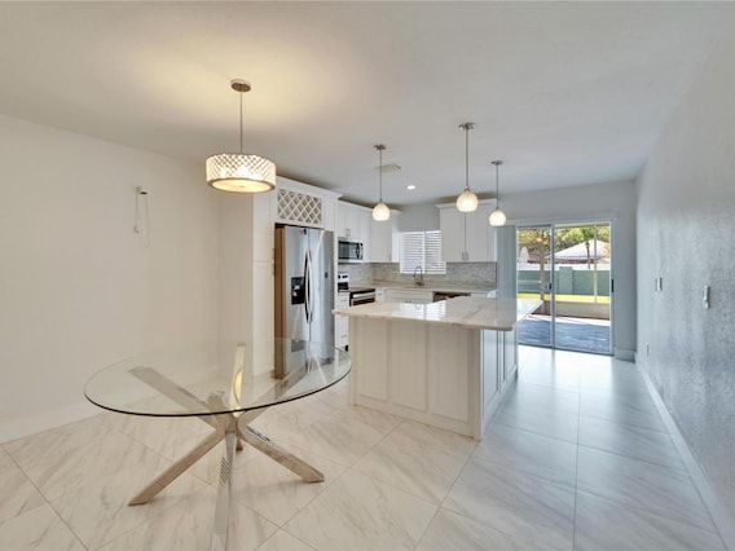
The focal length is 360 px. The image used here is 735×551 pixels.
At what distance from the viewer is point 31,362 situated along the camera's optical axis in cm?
267

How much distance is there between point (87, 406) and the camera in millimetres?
2946

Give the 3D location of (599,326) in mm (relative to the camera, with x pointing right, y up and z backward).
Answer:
(3219, -712, -5195)

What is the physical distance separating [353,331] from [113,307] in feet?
7.12

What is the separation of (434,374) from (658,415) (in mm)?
1886

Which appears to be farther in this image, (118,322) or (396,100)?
(118,322)

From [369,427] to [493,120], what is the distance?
2.54 m

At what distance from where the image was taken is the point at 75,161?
287 centimetres

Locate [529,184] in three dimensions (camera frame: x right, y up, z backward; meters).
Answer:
(2.14, 1.21, -4.91)

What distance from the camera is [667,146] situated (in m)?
2.92

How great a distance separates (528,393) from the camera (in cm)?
354

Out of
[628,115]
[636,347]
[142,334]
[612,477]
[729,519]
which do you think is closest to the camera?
[729,519]

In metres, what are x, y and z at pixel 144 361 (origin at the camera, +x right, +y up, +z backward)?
(-1.37, -0.53, -2.15)

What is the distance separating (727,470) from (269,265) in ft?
12.1

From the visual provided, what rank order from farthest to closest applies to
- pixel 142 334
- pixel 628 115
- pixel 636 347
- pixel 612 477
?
pixel 636 347 > pixel 142 334 > pixel 628 115 > pixel 612 477

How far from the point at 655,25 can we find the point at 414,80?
114cm

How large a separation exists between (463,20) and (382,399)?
264cm

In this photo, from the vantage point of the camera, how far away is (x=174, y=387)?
182 centimetres

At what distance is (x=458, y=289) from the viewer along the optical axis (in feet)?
19.2

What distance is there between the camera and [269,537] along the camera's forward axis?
5.43 ft

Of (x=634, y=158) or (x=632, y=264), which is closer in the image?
(x=634, y=158)

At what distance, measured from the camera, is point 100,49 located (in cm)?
178

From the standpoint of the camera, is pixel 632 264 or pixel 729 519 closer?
pixel 729 519
